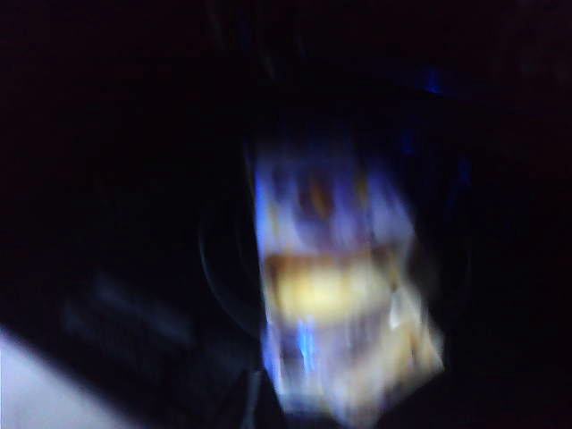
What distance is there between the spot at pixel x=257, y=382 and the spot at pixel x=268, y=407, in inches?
Approximately 0.4 inches.

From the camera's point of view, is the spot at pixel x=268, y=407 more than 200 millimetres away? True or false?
False.

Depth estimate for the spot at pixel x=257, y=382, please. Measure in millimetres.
Looks like 91 millimetres.

